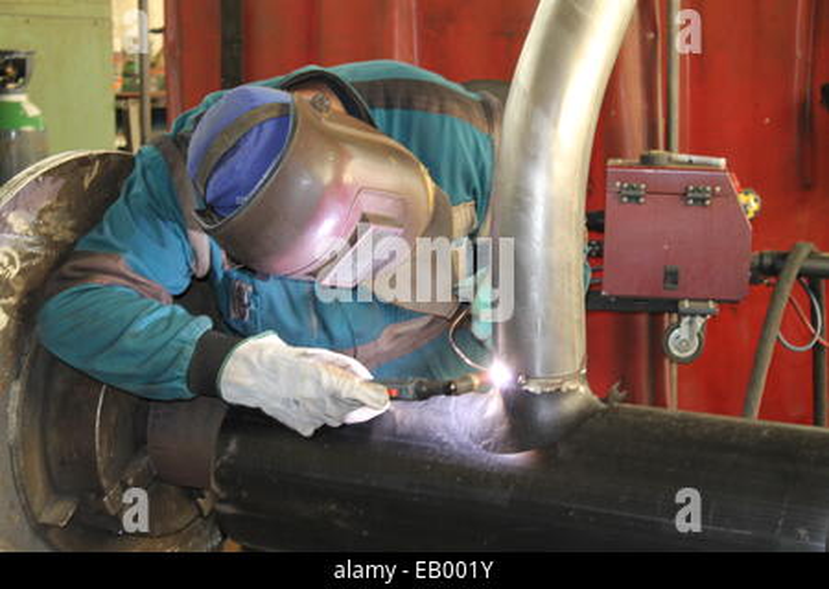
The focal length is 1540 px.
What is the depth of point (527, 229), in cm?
170.9
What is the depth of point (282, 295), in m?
2.254
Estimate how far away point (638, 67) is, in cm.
302.8
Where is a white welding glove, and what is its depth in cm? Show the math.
Position in the image: (301, 385)
Edge pixels: (221, 367), (389, 404)
Span in pixels = √((389 − 221)² + (404 − 367)²) = 172 px
Physical span ≈ 22.0 cm
Distance = focal length × physical span / span in pixels = 1540 × 22.0 / 172 = 197.0 cm
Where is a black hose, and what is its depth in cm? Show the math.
Position in the image: (772, 328)
Edge pixels: (745, 416), (800, 243)
Span in pixels = √((800 − 745)² + (416 − 243)²) = 182 px
Physical span ≈ 29.9 cm
Distance = focal length × physical span / span in pixels = 1540 × 29.9 / 182 = 253.0 cm
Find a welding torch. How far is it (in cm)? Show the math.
Position in the image: (433, 387)
Edge pixels: (380, 383), (487, 381)
Span in pixels = √((487 − 380)² + (383 − 381)²) = 107 px
Physical span ≈ 13.2 cm
Distance = focal length × physical span / span in pixels = 1540 × 13.2 / 107 = 190.0 cm
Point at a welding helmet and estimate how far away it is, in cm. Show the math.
Position in the image: (306, 186)
Edge pixels: (188, 148), (448, 234)
Span in pixels = √((448 − 188)² + (234 − 148)²) = 274 px
Physical span ≈ 33.4 cm
Distance = focal length × physical span / span in pixels = 1540 × 33.4 / 274 = 187.7 cm
